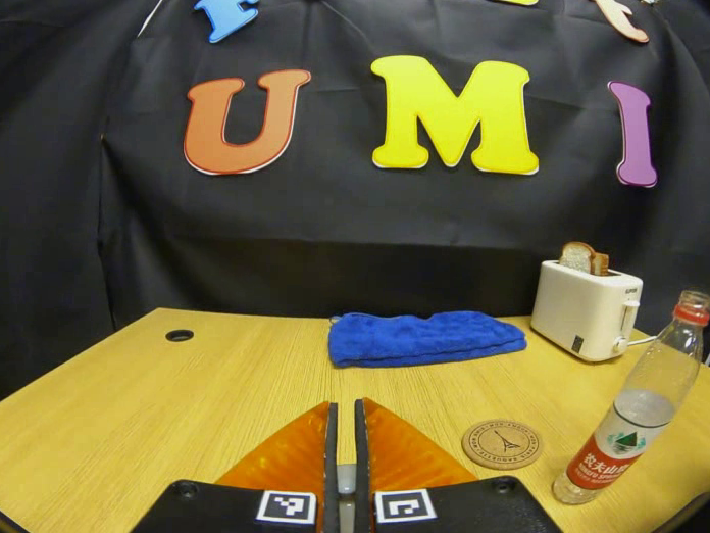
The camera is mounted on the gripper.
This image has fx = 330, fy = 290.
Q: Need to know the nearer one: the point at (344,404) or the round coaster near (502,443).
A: From the camera's viewpoint, the closer of the point at (344,404) and the round coaster near (502,443) is the round coaster near (502,443).
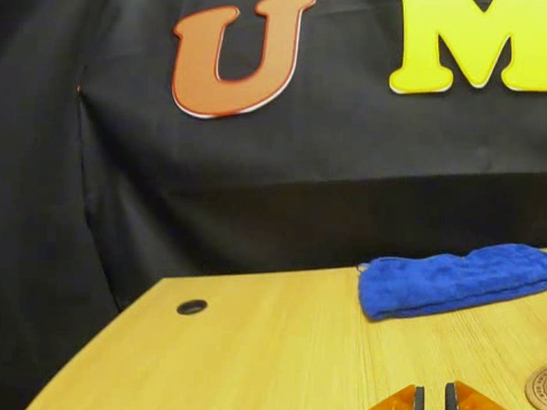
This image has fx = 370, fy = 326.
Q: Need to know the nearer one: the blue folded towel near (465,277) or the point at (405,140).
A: From the camera's viewpoint, the closer of the blue folded towel near (465,277) and the point at (405,140) is the blue folded towel near (465,277).
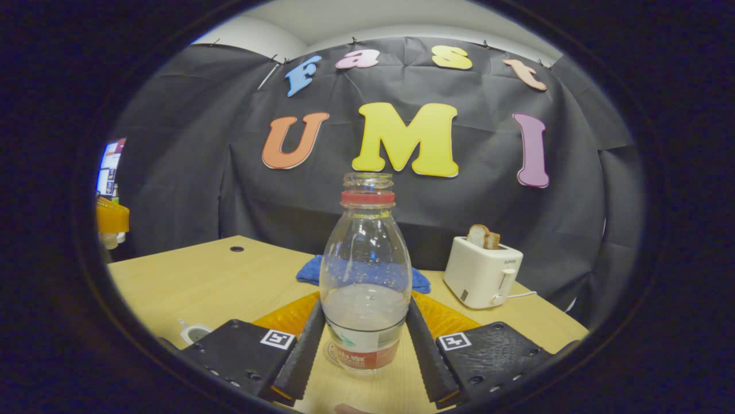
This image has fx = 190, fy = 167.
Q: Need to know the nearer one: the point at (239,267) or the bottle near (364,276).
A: From the camera's viewpoint, the closer of the point at (239,267) and the bottle near (364,276) is the bottle near (364,276).
